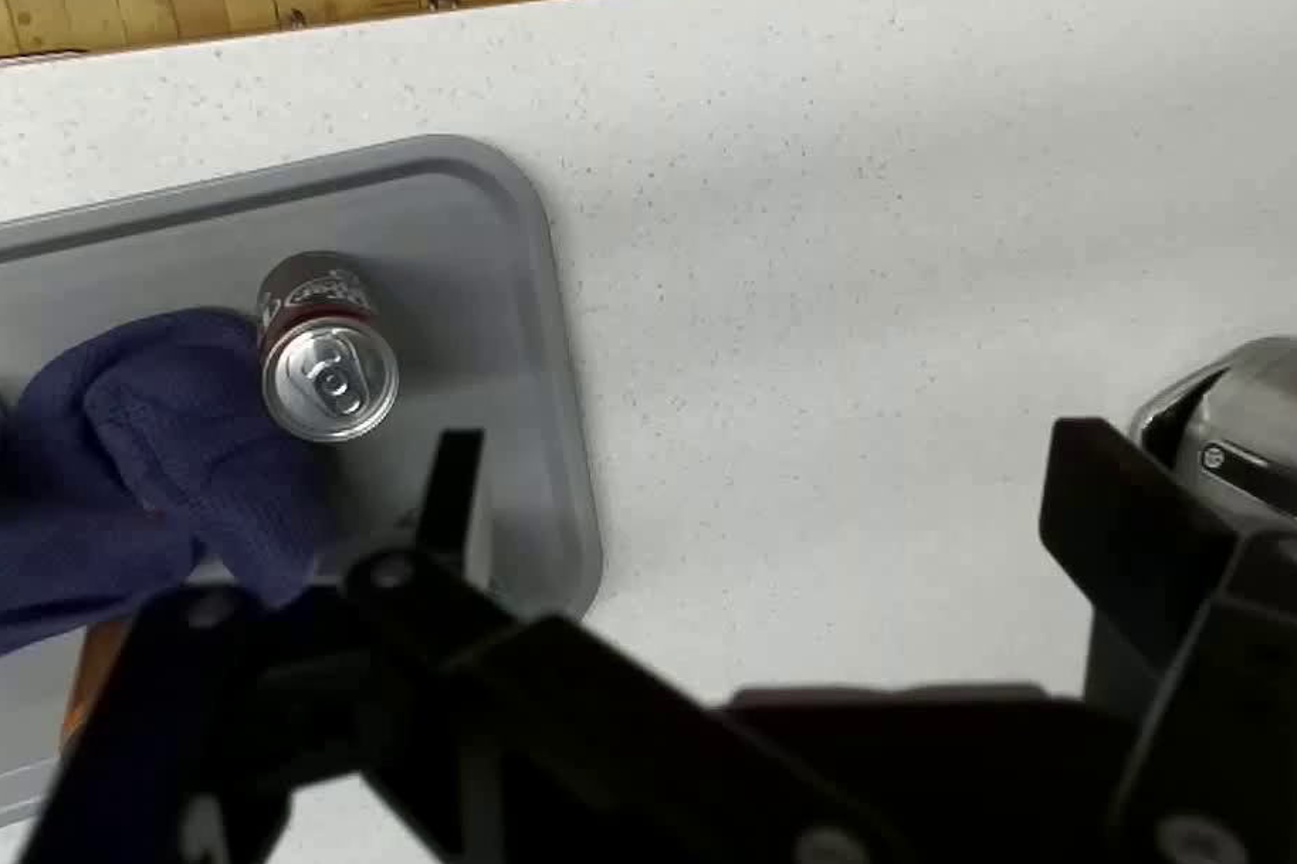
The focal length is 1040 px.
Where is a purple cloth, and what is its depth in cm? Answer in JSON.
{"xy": [156, 471], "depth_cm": 44.7}
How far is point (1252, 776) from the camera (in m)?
0.07
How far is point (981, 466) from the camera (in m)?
0.67
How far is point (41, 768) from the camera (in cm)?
55.1
